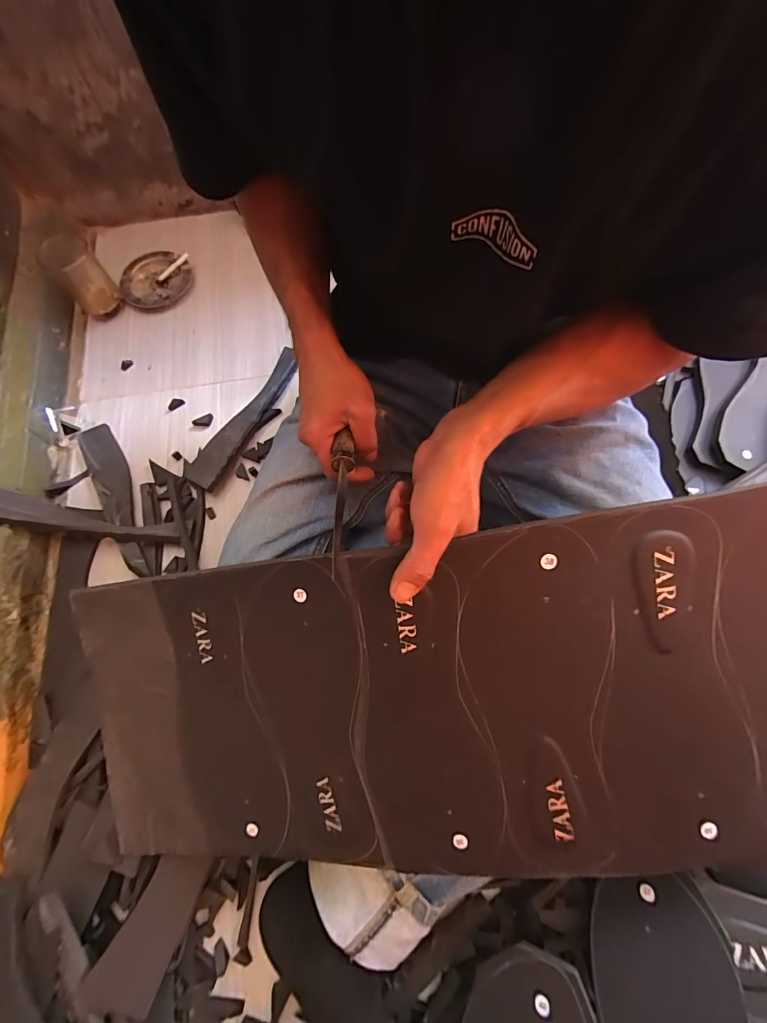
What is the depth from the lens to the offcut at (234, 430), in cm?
56.5
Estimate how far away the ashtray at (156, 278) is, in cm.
65.0
